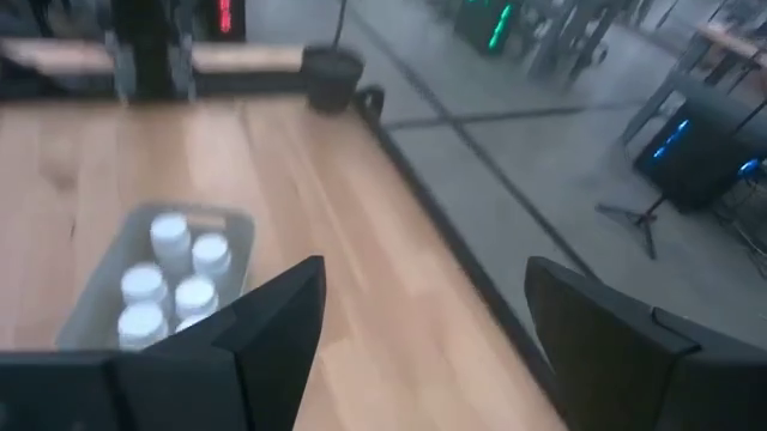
Centering the tool tip on the basket at <236, 225> calls for a sideways translation of 19.5 centimeters left.
With respect to the gripper tips, the lateral displacement of the bottles at <195, 297> is 20.1 centimeters left.
Ignoring sideways offset, the basket at <236, 225> is ahead of the fingertips along the gripper's pointing direction by 35.1 centimeters.
Along the tool axis, the bottles at <195, 297> sit beyond the tool tip by 23.9 centimeters.
